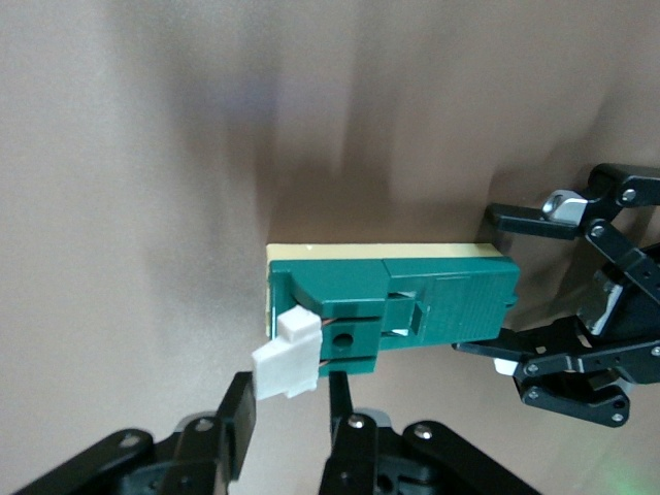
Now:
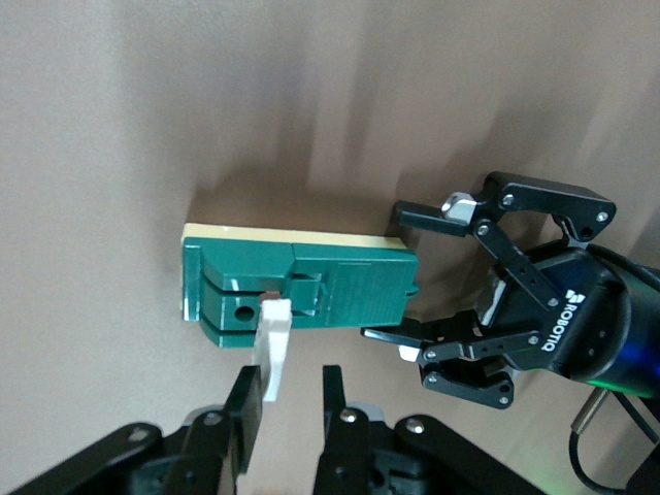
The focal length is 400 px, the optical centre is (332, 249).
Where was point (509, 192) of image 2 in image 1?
[630, 186]
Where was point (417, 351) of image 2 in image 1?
[515, 364]
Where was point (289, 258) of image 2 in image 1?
[384, 277]
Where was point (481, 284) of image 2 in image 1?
[579, 284]
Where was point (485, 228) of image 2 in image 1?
[599, 229]
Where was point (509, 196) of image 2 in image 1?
[630, 191]
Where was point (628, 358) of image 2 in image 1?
out of view
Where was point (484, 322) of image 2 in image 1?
[594, 331]
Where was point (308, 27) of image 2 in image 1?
[395, 20]
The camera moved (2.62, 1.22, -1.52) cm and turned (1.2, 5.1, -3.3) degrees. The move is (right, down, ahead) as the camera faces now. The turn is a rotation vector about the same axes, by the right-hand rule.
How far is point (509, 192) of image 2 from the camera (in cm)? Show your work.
Same point in image 1: (630, 186)
Lens distortion: small
With the camera's turn undone = (630, 186) rotated by (-1.2, -5.1, 3.3) degrees = (580, 213)
Parallax in x = 580 - 509 = 71 px
Pixels from centre = 580 - 332 = 248 px
Depth = (focal length * move right - pixels from centre * move ahead) / parallax = (400 * 2.62 - 248 * (-1.52)) / 71 = (1048 - (-376.96)) / 71 = 1424.96 / 71 = 20.1 cm
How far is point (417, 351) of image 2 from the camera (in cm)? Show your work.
Same point in image 1: (515, 364)
Lens distortion: small
With the camera's turn undone = (515, 364) rotated by (-1.2, -5.1, 3.3) degrees = (468, 378)
Parallax in x = 468 - 417 = 51 px
Pixels from centre = 468 - 332 = 136 px
Depth = (focal length * move right - pixels from centre * move ahead) / parallax = (400 * 2.62 - 136 * (-1.52)) / 51 = (1048 - (-206.72)) / 51 = 1254.72 / 51 = 24.6 cm
